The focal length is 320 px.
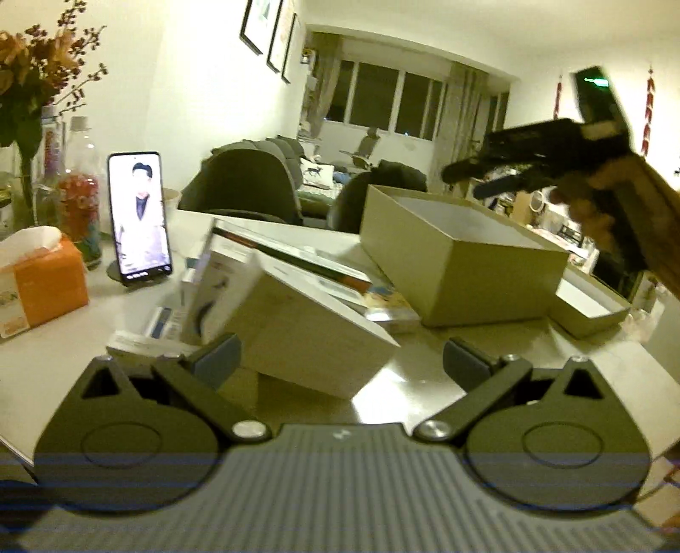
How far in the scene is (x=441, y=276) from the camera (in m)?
0.339

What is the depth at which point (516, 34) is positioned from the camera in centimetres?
243.8

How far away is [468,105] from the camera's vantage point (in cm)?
416.2

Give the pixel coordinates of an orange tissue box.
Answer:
(47, 289)

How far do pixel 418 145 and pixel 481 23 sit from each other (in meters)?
2.325

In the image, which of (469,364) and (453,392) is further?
(453,392)

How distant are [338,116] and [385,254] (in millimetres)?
4738

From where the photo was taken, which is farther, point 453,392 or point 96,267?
point 96,267

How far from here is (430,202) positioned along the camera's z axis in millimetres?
598

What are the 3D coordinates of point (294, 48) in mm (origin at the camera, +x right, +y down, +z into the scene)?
(-517, -2295, 2794)

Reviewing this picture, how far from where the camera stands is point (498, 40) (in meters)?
2.834

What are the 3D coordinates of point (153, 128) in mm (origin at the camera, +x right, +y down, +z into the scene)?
(-593, -425, 799)

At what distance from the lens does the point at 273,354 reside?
7.63 inches

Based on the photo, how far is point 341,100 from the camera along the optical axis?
14.857 feet

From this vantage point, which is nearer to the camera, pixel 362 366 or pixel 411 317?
pixel 362 366

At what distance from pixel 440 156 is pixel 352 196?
13.416 feet

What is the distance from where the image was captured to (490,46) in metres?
2.926

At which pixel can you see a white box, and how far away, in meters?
[298,336], 0.193 meters

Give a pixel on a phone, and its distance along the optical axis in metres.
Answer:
(140, 213), 0.323 metres

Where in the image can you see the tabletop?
(43, 362)

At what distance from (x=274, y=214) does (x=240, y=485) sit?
1.203 m
